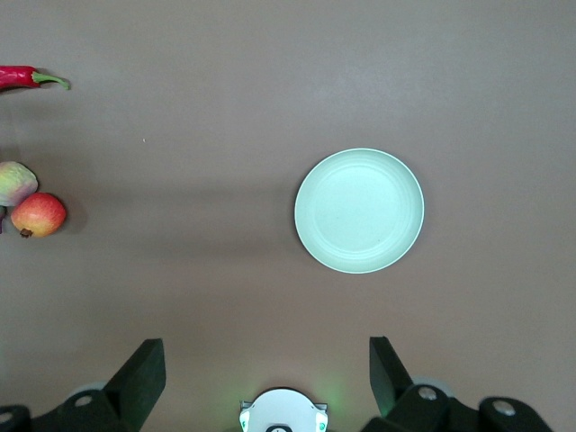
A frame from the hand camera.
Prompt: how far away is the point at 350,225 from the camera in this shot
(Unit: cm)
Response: I'd say 63 centimeters.

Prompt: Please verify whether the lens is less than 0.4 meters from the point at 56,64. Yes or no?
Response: No

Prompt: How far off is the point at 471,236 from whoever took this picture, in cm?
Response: The depth is 63 centimeters.

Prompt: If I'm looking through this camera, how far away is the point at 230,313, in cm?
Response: The depth is 69 centimeters.

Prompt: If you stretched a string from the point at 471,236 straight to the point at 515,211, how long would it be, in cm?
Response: The distance is about 9 centimeters.

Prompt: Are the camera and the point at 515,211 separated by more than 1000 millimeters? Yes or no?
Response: No

